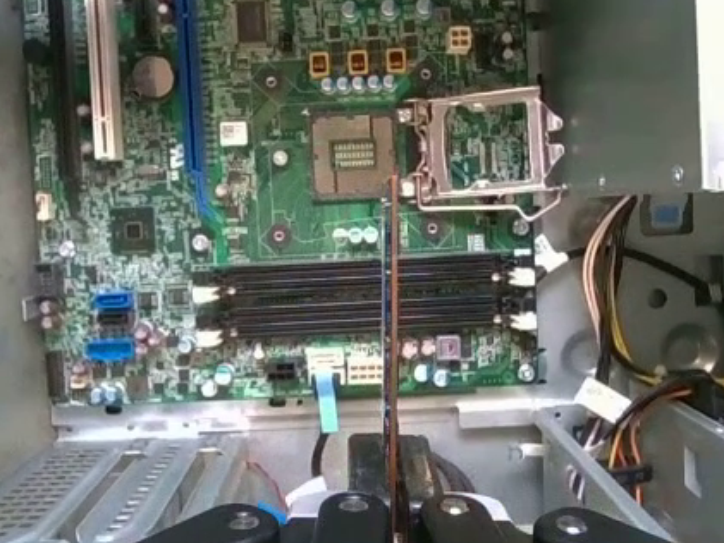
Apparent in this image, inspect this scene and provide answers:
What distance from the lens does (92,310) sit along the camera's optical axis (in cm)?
33.4

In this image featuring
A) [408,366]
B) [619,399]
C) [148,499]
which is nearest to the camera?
[148,499]

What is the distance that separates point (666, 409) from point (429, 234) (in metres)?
0.133

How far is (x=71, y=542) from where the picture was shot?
238 mm

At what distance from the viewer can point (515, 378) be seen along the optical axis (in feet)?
1.132

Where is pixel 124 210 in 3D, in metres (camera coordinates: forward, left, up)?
(0.330, 0.117, 0.030)

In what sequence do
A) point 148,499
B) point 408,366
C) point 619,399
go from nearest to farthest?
1. point 148,499
2. point 619,399
3. point 408,366

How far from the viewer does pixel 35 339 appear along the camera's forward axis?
328 millimetres

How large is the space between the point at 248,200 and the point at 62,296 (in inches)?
4.09

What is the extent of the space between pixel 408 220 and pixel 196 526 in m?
0.240

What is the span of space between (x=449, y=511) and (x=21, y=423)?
0.862ft

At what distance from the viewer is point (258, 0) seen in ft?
1.057

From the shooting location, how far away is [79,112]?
31.6cm

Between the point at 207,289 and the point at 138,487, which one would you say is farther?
the point at 207,289

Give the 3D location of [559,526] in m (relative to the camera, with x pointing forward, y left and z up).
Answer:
(0.113, -0.032, -0.042)

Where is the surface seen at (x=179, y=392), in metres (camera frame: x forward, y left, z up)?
(0.340, 0.091, -0.061)

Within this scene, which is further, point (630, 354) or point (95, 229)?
point (630, 354)

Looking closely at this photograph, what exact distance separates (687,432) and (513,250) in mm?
110

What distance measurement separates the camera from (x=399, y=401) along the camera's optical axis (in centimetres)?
35.3

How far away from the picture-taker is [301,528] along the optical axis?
0.386 ft

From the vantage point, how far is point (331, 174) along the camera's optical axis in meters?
0.330
